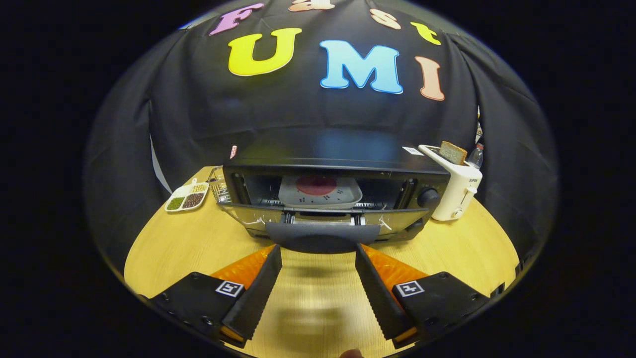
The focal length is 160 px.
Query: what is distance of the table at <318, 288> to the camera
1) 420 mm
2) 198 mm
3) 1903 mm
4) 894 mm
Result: 2
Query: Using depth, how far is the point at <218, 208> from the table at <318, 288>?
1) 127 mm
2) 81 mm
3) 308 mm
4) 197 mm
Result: 3
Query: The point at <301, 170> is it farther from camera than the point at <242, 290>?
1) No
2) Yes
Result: 2
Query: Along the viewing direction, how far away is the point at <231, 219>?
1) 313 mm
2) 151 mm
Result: 1
